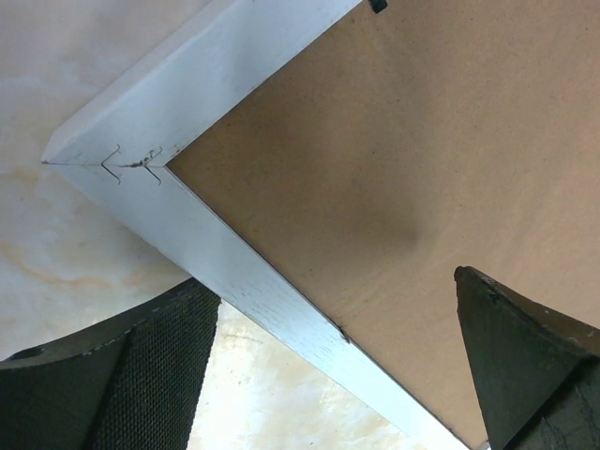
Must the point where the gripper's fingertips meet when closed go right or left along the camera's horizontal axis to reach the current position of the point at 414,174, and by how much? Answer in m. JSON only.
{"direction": "right", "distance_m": 0.030}

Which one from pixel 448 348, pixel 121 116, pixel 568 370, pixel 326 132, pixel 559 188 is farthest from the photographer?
pixel 448 348

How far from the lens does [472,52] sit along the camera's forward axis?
0.136 meters

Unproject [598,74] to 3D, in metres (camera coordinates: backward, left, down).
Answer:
(-0.161, -0.128, -0.065)

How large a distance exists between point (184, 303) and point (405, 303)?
0.109 m

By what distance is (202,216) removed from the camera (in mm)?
130

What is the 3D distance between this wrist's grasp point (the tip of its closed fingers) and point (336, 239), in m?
0.015

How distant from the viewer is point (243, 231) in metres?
0.139

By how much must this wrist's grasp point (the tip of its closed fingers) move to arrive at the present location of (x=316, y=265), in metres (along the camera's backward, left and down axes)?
(-0.008, 0.007, -0.004)

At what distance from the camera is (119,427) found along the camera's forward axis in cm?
8.3

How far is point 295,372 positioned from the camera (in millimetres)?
198

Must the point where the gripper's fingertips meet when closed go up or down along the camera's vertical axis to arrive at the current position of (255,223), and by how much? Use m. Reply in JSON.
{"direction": "up", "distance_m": 0.020}

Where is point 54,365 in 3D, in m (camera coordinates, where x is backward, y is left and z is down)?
(-0.066, 0.038, 0.022)

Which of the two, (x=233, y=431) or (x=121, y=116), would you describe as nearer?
(x=121, y=116)

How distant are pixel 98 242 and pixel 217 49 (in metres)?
0.071

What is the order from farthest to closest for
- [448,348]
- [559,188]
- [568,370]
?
[448,348] > [559,188] > [568,370]

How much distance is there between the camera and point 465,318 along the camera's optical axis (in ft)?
0.436

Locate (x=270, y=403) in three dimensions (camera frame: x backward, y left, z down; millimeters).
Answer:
(-202, 14, 88)

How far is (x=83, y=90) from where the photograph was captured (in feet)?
0.368

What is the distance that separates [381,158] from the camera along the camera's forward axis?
5.68 inches

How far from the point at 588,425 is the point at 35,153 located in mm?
142

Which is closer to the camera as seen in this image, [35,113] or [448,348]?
[35,113]

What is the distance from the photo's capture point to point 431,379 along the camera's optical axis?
0.752 feet

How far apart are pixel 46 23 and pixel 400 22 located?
0.313 feet

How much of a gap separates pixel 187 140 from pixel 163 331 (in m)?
0.053

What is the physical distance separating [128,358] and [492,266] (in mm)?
175

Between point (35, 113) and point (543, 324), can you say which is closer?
point (543, 324)
